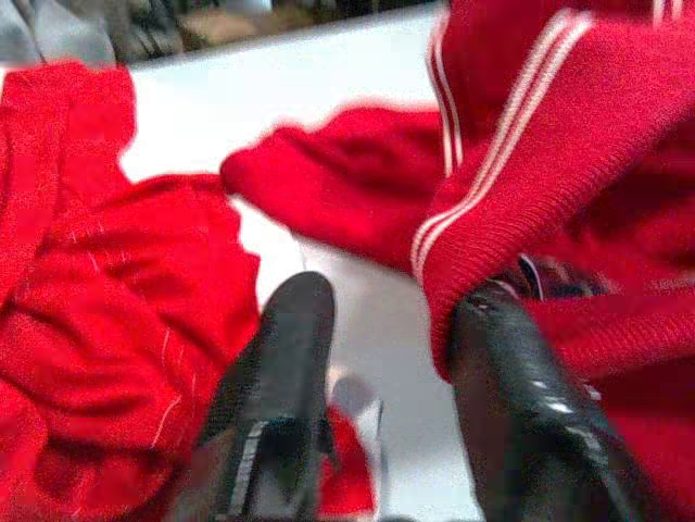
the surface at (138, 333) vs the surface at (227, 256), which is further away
the surface at (227, 256)
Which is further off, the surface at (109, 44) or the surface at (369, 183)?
the surface at (109, 44)
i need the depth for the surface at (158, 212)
257 mm
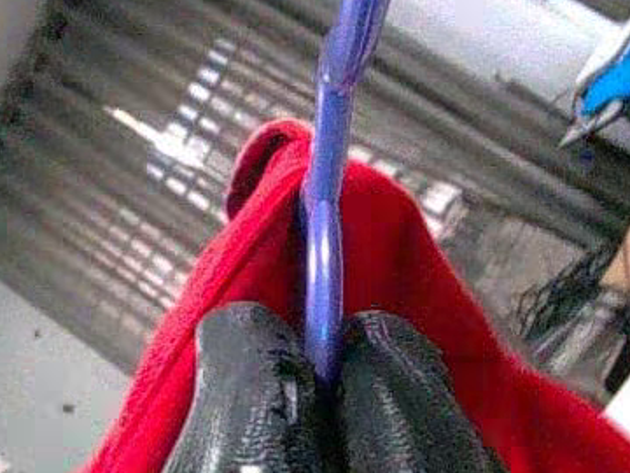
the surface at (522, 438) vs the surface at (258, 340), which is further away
the surface at (522, 438)
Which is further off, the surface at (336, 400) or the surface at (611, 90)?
the surface at (611, 90)
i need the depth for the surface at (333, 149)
97 mm
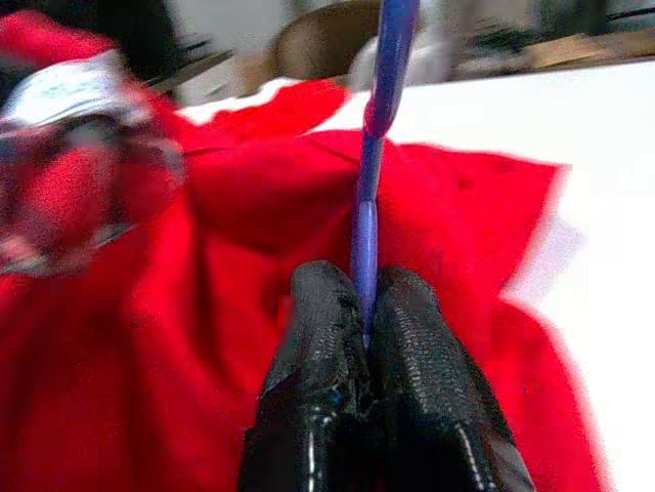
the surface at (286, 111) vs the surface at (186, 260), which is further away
the surface at (286, 111)
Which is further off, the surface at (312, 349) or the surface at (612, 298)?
the surface at (612, 298)
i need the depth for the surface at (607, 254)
266 mm
